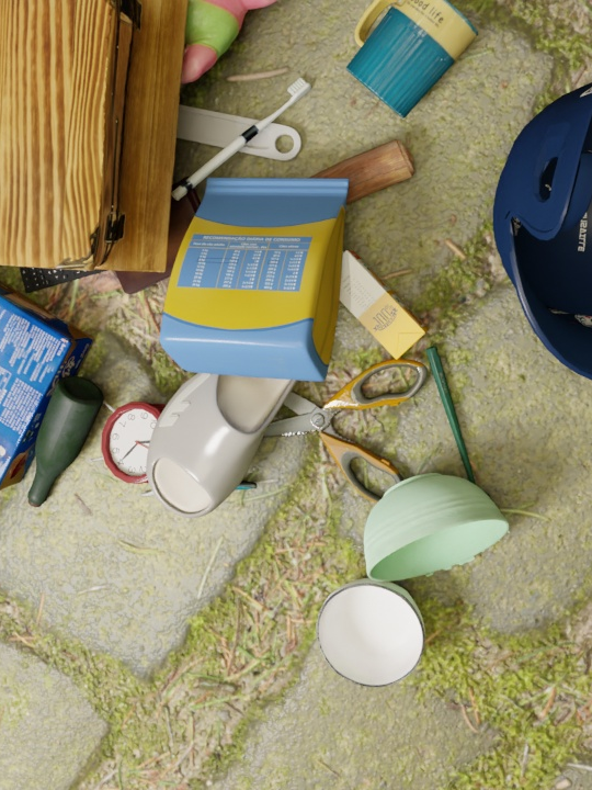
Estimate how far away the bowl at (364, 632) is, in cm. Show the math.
Endpoints: (316, 632), (424, 632)
Real span ≈ 11.6 cm
Apparent span = 424 - 316 = 108 px
Focal length ≈ 1010 px
Depth = focal length · real span / apparent span = 1010 · 11.6 / 108 = 108.5 cm
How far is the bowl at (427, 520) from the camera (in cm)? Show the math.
Endpoints: (364, 559), (507, 522)
Real span ≈ 15.1 cm
Apparent span = √((507 - 364)² + (559 - 522)²) = 148 px
Depth = focal length · real span / apparent span = 1010 · 15.1 / 148 = 103.0 cm
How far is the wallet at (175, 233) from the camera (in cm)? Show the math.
Endpoints: (205, 186), (122, 288)
Real span ≈ 14.1 cm
Apparent span = √((205 - 122)² + (288 - 186)²) = 132 px
Depth = focal length · real span / apparent span = 1010 · 14.1 / 132 = 107.9 cm
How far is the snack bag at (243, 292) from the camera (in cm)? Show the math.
Endpoints: (254, 178), (254, 377)
Real span ≈ 19.9 cm
Apparent span = 377 - 178 = 199 px
Depth = focal length · real span / apparent span = 1010 · 19.9 / 199 = 101.0 cm
